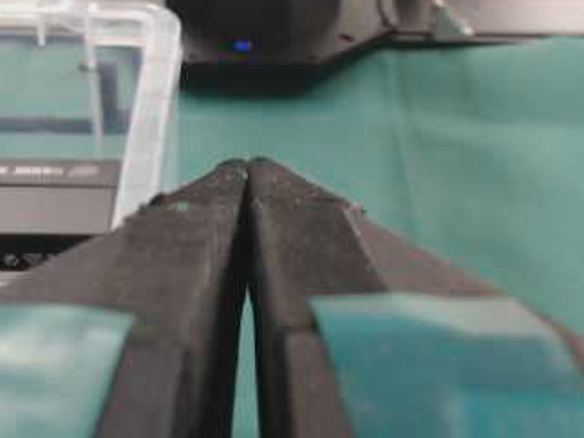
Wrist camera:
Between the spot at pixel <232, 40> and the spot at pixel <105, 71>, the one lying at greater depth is the spot at pixel <232, 40>.
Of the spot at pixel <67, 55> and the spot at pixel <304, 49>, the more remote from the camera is the spot at pixel <304, 49>.
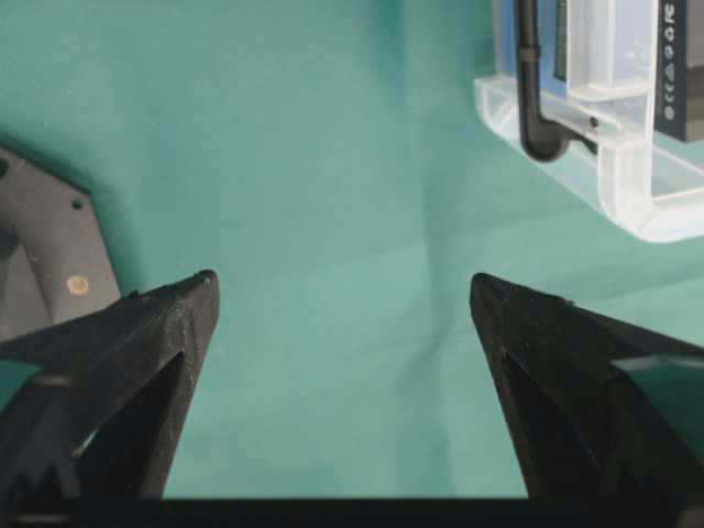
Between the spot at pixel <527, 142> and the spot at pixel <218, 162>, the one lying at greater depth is the spot at pixel <218, 162>.
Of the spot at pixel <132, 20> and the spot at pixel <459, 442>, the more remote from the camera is the spot at pixel <459, 442>.
